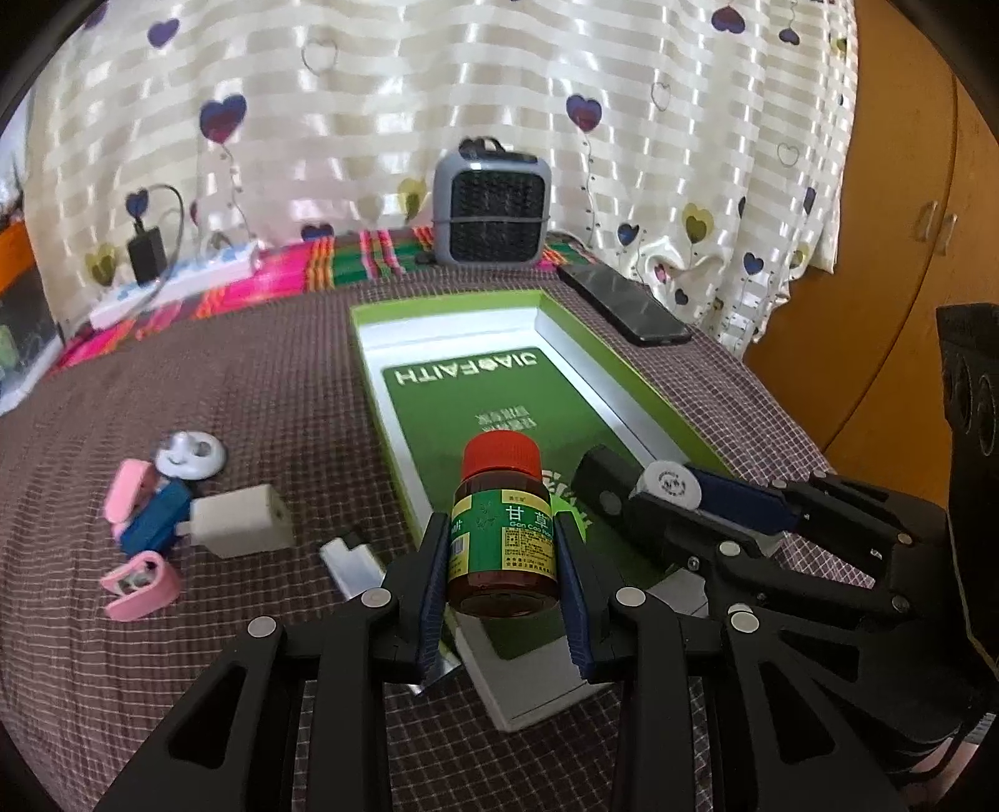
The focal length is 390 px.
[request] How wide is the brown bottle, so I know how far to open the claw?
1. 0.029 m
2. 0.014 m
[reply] 1
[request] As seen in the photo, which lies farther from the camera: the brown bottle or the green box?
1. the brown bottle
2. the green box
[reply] 2
